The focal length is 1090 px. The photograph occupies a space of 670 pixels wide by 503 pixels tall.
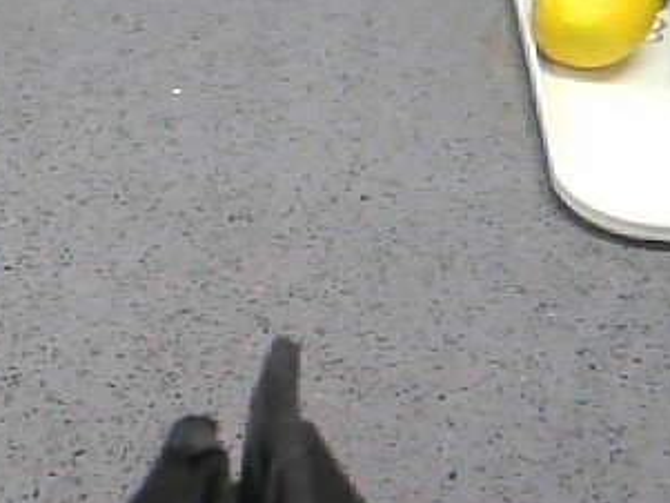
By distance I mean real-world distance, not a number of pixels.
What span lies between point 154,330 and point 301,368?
5.3cm

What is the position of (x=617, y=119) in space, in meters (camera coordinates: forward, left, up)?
(0.519, -0.131, 0.062)

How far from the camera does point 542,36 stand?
0.528 meters

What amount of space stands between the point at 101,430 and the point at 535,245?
18.9cm

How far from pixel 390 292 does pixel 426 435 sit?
2.72 inches

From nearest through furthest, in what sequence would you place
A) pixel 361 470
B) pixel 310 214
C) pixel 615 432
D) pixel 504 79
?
pixel 361 470, pixel 615 432, pixel 310 214, pixel 504 79

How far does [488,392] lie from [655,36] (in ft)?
0.981

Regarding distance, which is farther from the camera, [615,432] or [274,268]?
[274,268]

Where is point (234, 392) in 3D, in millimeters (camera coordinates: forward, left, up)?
(353, 33, -46)

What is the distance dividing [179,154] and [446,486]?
0.196 meters

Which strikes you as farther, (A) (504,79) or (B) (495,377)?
(A) (504,79)

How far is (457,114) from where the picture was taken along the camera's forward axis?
0.510 meters

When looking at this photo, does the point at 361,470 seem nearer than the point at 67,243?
Yes

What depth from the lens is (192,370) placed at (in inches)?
14.14

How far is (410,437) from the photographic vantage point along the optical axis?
0.347 metres

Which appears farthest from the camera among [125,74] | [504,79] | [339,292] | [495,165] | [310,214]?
[504,79]

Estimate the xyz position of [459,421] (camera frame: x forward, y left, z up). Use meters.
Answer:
(0.354, -0.040, -0.055)

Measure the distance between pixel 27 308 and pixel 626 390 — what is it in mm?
206

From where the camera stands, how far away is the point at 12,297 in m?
0.378

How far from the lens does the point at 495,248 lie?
430 mm

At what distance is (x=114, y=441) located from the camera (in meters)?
0.331

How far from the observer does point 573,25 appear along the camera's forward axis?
1.684 ft

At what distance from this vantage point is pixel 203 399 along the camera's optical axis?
13.77 inches
